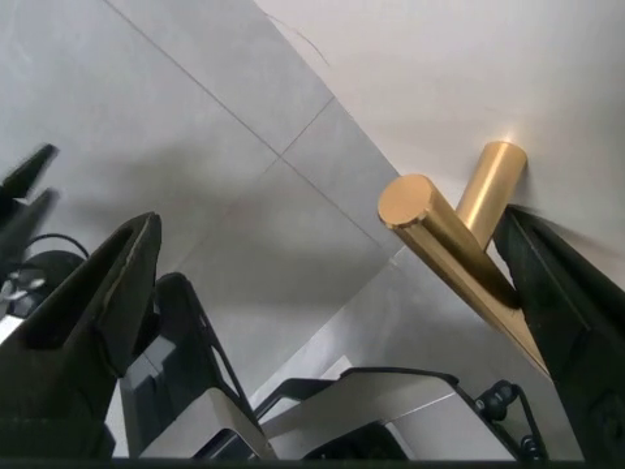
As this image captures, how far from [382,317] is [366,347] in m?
0.07

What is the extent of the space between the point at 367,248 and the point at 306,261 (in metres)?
0.14

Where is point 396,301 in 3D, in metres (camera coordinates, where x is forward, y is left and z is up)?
(0.923, -0.177, -0.143)

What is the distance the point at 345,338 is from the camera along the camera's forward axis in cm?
97.3

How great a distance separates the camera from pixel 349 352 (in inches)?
37.41

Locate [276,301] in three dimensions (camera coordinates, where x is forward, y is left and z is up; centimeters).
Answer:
(93.7, 7.9, -14.6)

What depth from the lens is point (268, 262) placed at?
2.879ft

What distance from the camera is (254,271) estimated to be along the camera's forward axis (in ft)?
2.88

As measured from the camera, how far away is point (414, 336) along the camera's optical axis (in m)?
0.86

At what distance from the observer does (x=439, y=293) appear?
0.87 metres

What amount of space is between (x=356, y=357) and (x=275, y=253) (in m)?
0.29

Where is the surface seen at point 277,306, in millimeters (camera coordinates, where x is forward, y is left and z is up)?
(946, 77, -159)

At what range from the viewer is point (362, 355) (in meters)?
0.93

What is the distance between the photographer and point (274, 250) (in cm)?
86.8

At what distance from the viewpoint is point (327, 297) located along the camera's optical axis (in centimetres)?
97.8
